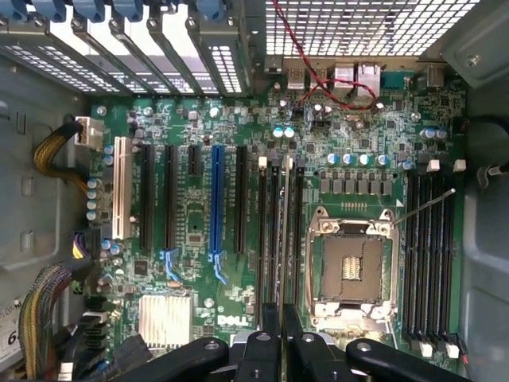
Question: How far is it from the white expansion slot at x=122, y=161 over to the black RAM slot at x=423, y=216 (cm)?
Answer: 25.4 cm

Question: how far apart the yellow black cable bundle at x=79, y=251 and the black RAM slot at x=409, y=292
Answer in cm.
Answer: 26.9 cm

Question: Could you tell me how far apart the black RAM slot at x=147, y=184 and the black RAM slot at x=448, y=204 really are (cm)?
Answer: 25.4 cm

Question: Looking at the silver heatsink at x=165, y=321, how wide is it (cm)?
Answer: 4.5 cm

